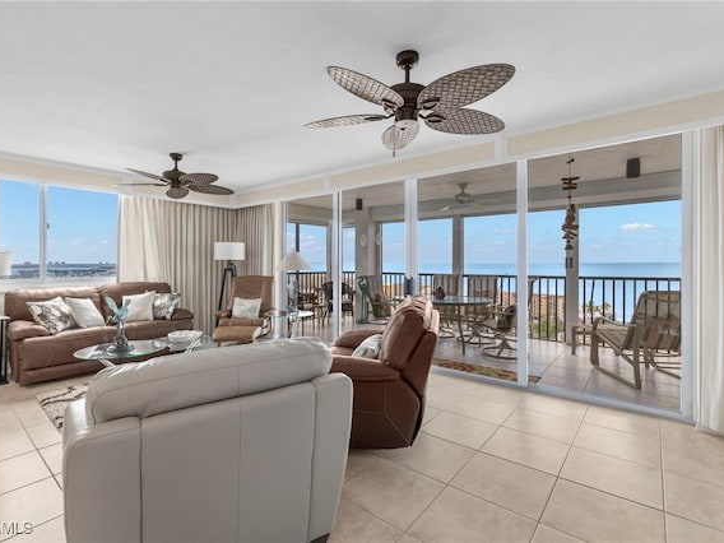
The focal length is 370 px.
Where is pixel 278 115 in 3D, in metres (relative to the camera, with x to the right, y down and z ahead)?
(-0.71, -1.33, 3.13)

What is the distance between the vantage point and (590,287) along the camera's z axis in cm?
554

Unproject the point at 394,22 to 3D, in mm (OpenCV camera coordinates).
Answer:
(164, -1283, 1915)

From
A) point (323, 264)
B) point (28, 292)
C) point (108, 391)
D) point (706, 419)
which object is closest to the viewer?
point (108, 391)

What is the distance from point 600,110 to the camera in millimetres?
3102

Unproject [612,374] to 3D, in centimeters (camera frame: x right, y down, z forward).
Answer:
(262, 108, 397)

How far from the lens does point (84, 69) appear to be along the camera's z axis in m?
2.32

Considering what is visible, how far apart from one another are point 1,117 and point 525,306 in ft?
16.3

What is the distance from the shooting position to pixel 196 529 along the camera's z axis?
115cm

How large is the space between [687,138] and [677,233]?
741 mm

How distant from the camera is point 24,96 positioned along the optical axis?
106 inches

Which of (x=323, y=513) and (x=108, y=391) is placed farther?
(x=323, y=513)

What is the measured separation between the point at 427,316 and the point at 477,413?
1180 millimetres

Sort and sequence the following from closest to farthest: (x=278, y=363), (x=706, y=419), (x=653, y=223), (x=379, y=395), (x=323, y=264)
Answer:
(x=278, y=363)
(x=379, y=395)
(x=706, y=419)
(x=653, y=223)
(x=323, y=264)

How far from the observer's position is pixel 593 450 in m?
2.48

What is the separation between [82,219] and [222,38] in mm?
4220

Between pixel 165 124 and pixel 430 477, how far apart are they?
3.47m

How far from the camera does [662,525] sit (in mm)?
1780

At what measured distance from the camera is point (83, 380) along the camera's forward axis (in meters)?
3.78

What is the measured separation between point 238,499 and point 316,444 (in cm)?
32

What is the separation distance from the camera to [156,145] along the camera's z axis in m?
3.84

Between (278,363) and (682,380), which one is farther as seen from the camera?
(682,380)

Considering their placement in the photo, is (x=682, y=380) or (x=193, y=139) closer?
(x=682, y=380)
